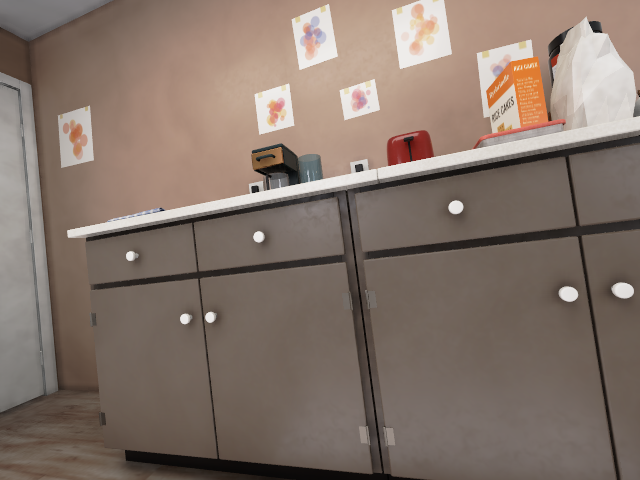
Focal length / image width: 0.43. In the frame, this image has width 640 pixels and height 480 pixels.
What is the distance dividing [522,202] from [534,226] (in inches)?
2.37

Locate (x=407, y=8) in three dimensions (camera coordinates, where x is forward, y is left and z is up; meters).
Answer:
(1.323, -0.398, 1.052)

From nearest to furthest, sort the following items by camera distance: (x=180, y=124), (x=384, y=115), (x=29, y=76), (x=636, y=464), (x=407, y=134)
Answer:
(x=636, y=464), (x=407, y=134), (x=384, y=115), (x=180, y=124), (x=29, y=76)

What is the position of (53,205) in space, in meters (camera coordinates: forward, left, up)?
(1.989, 1.820, 0.236)

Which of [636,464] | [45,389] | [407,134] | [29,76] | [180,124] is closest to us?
[636,464]

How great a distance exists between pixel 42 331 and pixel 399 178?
8.058 feet

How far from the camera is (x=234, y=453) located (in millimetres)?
885

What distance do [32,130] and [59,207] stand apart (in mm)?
577

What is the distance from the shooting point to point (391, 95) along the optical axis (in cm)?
134.3

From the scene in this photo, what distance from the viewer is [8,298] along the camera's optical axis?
178.7 cm

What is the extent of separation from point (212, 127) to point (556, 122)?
153.4cm

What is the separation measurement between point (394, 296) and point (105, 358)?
1.03 meters

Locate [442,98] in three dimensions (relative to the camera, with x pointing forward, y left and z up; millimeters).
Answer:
(1280, -539, 622)

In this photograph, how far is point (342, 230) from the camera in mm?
797

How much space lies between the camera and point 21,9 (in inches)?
71.64

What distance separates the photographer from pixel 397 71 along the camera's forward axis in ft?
4.38

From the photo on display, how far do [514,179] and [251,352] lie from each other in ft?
2.73

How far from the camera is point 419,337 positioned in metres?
0.73

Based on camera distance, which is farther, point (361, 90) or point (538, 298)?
point (361, 90)

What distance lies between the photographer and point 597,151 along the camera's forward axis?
62.8 cm

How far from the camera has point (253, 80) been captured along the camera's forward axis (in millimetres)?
1549

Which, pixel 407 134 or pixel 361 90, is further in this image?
pixel 361 90

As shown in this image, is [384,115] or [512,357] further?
[384,115]
